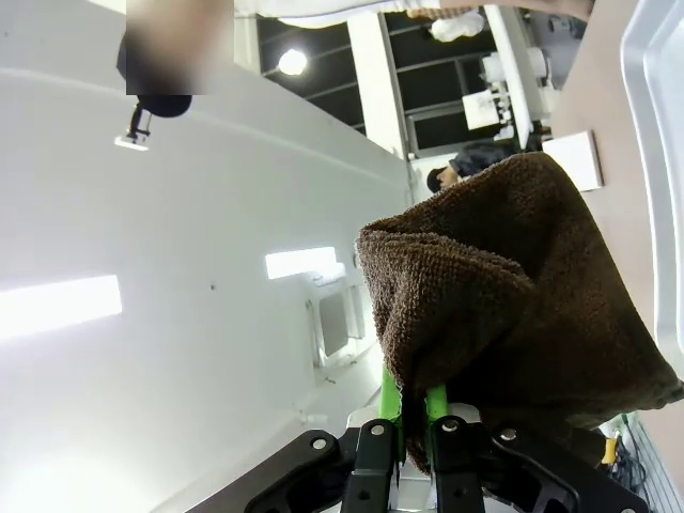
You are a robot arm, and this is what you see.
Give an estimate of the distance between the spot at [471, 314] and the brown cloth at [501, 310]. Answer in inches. 0.4 in
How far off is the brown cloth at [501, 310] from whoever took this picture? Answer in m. 0.108 m
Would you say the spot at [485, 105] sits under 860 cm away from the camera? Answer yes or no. Yes
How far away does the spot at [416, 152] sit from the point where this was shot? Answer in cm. 585.3 cm
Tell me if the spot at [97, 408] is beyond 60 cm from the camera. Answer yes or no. Yes
